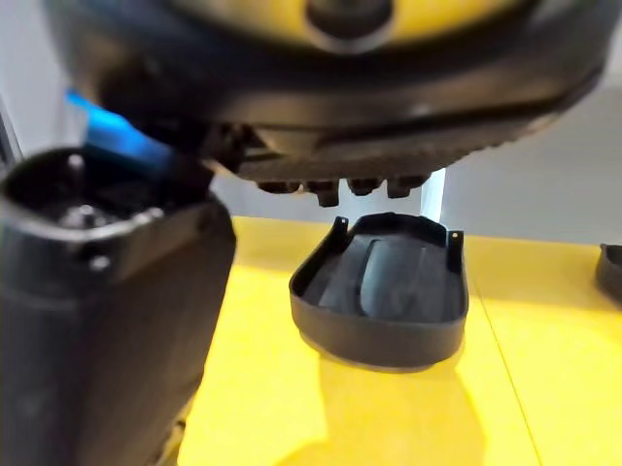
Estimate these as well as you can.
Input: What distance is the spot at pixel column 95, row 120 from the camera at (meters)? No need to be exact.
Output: Maybe 0.06 meters.
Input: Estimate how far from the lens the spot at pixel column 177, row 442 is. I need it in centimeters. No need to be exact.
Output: It's 9 centimeters away.
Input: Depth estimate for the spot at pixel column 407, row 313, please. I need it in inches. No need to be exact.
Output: Somewhere near 10 inches.
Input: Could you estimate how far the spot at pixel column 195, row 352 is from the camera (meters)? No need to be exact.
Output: I'd estimate 0.06 meters.
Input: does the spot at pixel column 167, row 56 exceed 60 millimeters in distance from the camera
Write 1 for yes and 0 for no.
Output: 0
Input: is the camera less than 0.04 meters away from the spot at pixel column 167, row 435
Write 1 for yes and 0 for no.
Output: 0
